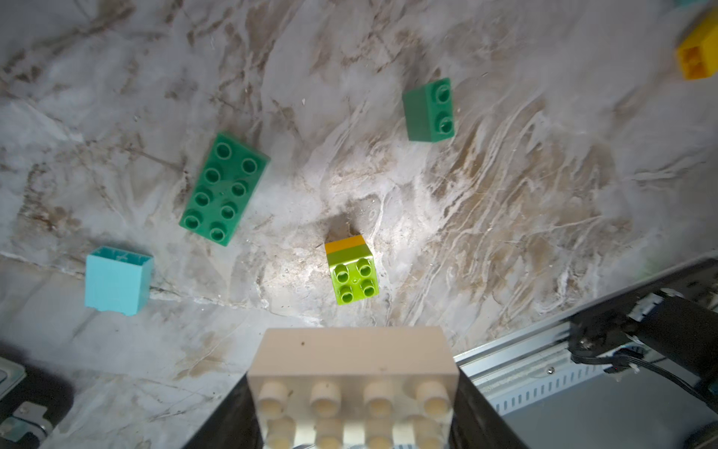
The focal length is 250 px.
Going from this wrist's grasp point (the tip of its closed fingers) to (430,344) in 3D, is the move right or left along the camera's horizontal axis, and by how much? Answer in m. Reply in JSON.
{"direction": "right", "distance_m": 0.025}

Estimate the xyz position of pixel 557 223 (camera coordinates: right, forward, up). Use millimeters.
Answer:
(200, 249, 10)

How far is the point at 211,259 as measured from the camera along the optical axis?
7.68 inches

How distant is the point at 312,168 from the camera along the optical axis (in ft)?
0.616

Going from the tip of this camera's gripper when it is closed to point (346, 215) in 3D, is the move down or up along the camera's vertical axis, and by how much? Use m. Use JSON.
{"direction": "up", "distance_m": 0.064}

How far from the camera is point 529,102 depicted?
20.4 centimetres

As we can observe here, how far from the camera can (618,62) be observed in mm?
208

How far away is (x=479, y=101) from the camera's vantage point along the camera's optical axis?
0.197 meters

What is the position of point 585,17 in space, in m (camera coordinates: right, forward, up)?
(0.175, 0.192, 0.153)

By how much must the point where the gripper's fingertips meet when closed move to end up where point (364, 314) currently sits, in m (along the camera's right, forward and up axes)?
(0.009, 0.144, -0.022)

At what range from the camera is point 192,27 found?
0.491 feet

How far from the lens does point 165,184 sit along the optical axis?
173 mm

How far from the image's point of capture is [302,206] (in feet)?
0.640

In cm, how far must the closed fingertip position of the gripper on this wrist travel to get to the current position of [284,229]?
12.9

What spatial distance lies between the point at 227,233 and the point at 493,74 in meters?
0.223

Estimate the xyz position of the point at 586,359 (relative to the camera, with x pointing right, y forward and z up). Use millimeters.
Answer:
(289, 312, -145)

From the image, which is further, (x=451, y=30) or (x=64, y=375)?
(x=64, y=375)

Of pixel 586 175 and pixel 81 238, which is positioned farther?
pixel 586 175

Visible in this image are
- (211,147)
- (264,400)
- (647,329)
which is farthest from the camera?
(647,329)

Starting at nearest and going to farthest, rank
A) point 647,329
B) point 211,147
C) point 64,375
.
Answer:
point 211,147, point 64,375, point 647,329

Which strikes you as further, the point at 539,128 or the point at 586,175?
the point at 586,175

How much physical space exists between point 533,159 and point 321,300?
221 mm

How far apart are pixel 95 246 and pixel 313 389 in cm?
20.2

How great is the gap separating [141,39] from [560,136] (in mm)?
313

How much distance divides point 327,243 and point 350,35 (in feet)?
0.451

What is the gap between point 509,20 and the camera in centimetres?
18.2

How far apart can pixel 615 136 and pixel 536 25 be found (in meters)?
0.128
